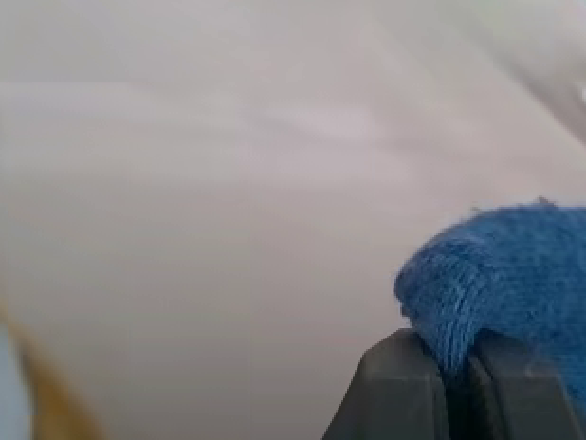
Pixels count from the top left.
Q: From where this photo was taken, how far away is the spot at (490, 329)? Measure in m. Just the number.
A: 0.086
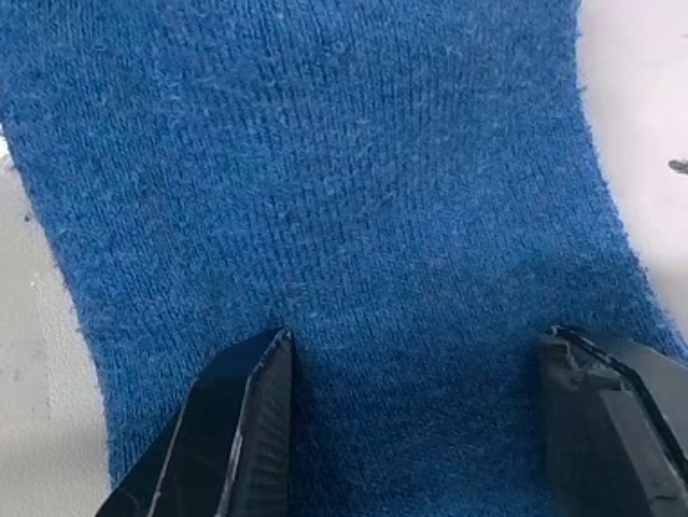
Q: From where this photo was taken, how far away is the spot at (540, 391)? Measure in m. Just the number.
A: 0.092
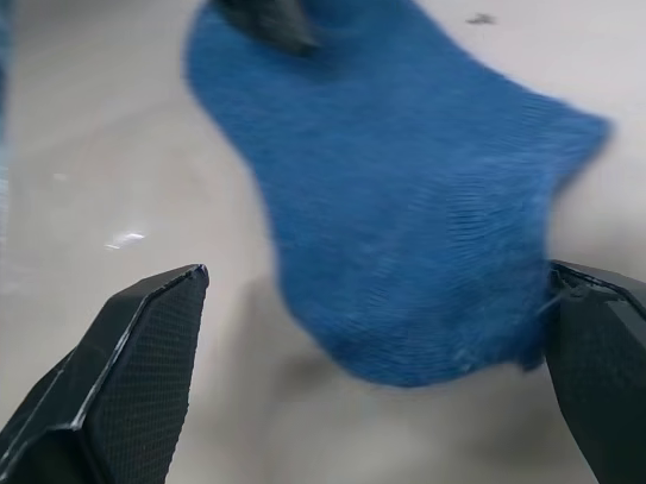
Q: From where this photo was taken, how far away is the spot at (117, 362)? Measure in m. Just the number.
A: 0.063
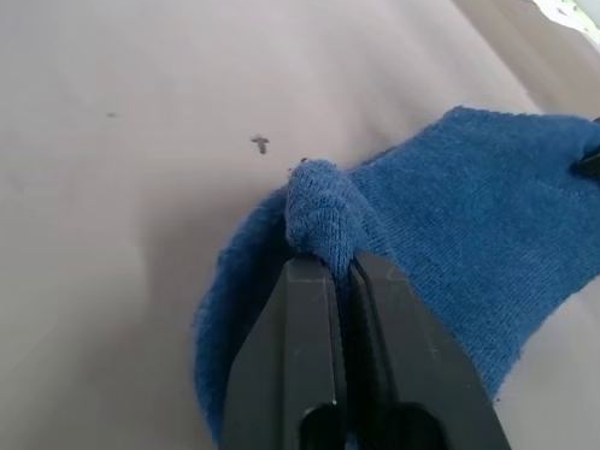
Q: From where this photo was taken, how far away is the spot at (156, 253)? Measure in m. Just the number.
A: 0.121
